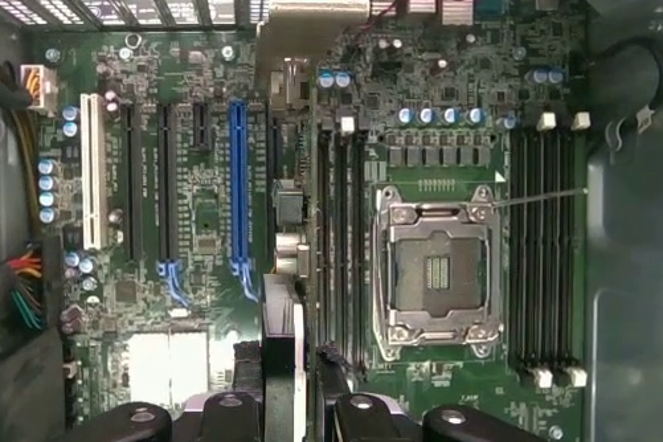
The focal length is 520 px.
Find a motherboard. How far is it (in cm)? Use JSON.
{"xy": [400, 174], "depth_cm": 30.4}
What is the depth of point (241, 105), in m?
0.297
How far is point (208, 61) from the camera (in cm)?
29.9
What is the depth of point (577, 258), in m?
0.309
